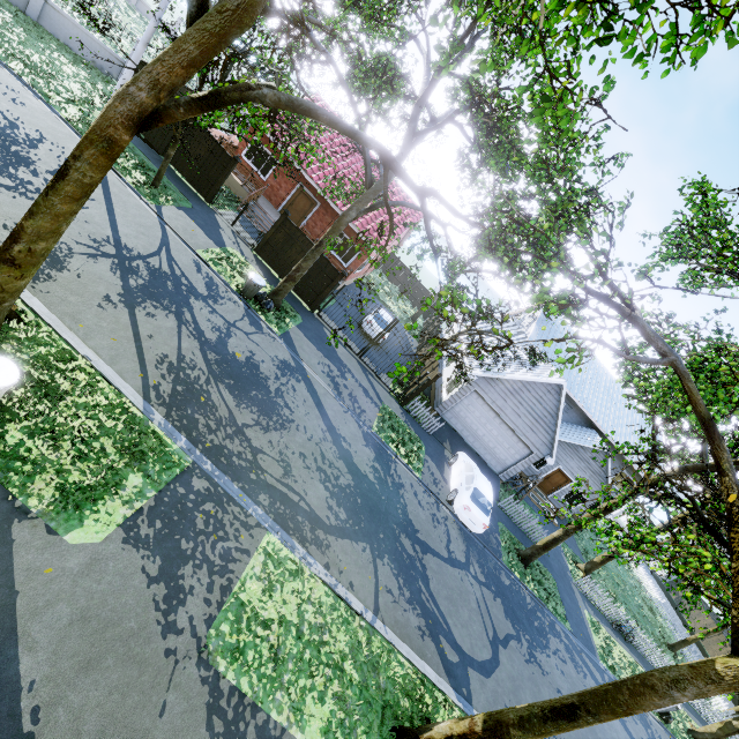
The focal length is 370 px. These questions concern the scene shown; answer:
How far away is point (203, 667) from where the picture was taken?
580cm

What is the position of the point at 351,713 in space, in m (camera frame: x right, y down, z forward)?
(-0.34, 6.51, 7.00)

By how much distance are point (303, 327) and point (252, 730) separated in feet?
43.7

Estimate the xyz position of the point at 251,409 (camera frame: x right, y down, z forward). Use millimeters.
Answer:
(-3433, 1156, 10719)

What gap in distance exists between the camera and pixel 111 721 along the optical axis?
15.5ft

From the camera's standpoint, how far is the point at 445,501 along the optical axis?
1598 centimetres

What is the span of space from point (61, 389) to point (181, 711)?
582cm

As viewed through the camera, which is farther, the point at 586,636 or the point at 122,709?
the point at 586,636

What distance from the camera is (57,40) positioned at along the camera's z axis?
17406 millimetres

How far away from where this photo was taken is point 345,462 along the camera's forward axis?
12.5 m

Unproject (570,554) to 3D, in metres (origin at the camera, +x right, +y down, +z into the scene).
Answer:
(12.77, 11.75, 23.42)

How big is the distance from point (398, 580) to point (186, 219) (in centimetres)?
1556

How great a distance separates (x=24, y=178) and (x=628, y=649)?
33.0 meters

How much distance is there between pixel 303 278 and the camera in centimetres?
1800

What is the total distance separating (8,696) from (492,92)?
17.0 meters

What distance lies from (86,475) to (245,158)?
21399 mm

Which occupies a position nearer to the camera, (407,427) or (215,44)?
(215,44)

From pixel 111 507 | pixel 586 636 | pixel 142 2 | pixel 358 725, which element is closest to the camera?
pixel 111 507

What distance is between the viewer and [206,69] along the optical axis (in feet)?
38.5

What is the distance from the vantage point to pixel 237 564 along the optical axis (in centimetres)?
735

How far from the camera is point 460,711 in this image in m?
9.14

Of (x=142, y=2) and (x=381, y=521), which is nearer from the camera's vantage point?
(x=381, y=521)

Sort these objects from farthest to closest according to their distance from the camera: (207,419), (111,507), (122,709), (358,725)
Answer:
1. (207,419)
2. (358,725)
3. (111,507)
4. (122,709)
